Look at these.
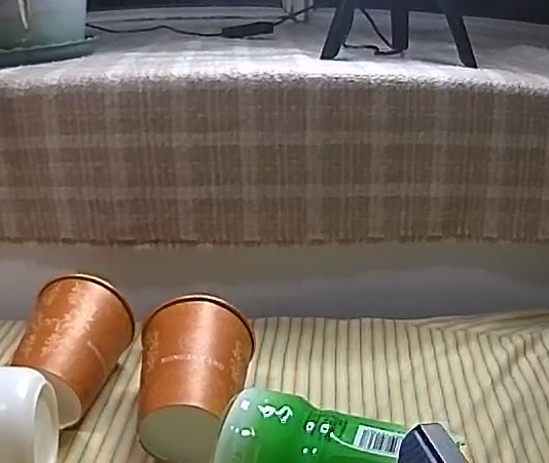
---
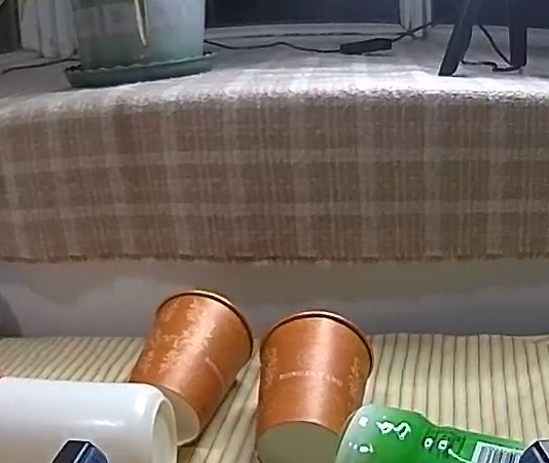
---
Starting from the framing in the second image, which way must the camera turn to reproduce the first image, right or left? Right
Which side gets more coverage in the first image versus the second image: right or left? Right
